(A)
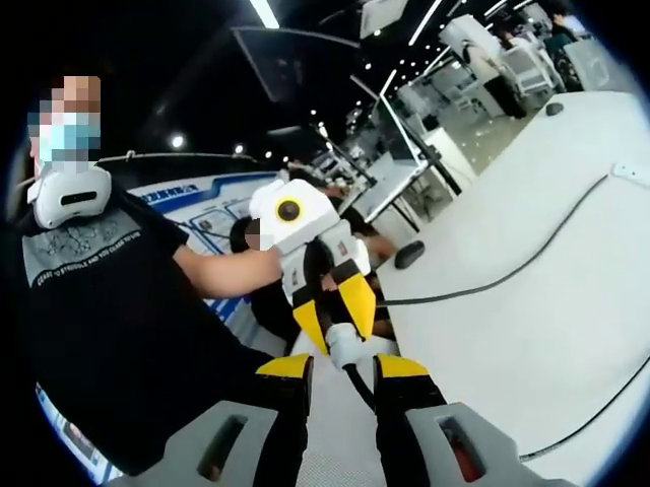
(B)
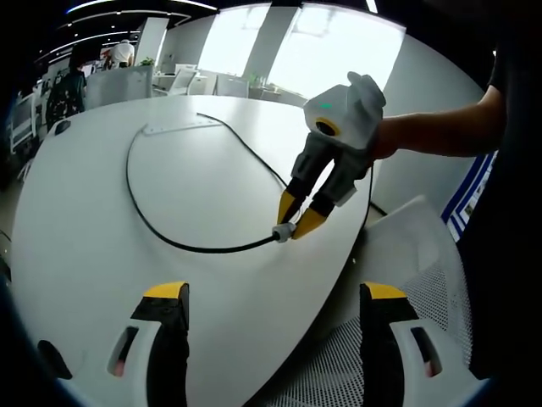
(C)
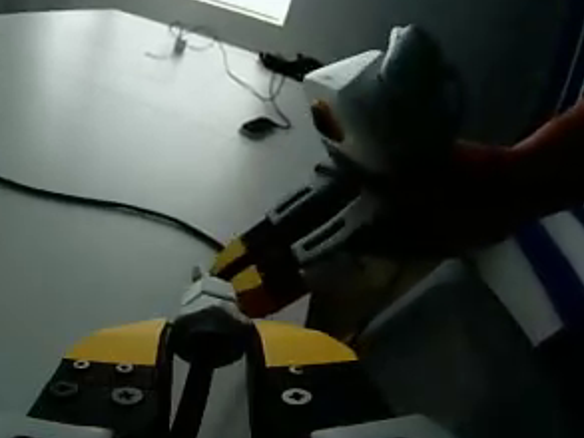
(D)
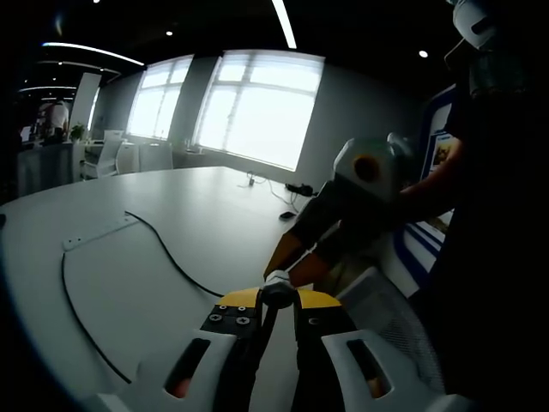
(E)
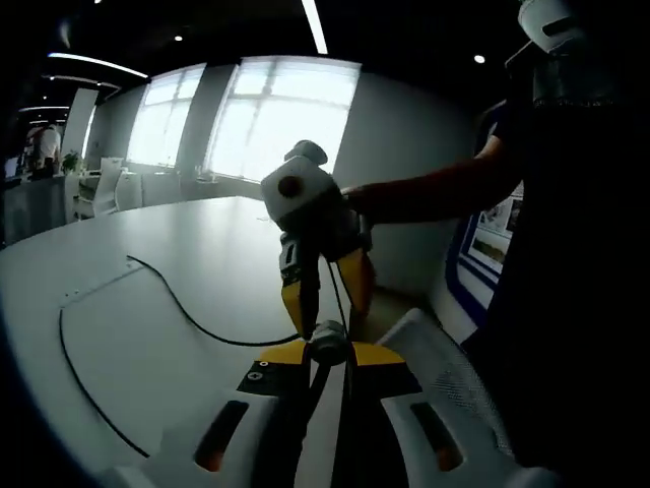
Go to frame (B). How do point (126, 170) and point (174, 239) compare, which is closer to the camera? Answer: point (174, 239)
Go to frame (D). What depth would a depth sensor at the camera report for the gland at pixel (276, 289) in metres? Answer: 0.102 meters
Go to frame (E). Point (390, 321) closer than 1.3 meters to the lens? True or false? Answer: false
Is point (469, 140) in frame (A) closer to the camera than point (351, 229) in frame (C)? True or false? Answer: false
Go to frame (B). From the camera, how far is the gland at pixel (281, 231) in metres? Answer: 0.213 meters
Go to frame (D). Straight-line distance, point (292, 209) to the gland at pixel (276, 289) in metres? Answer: 1.032 meters
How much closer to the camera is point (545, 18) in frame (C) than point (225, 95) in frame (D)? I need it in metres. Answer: 0.603 meters
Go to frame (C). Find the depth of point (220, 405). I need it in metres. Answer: 0.315 meters
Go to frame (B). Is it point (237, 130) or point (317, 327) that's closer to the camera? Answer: point (317, 327)
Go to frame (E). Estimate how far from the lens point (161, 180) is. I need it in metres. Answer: 1.392 meters
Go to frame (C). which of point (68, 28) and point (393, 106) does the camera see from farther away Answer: point (68, 28)
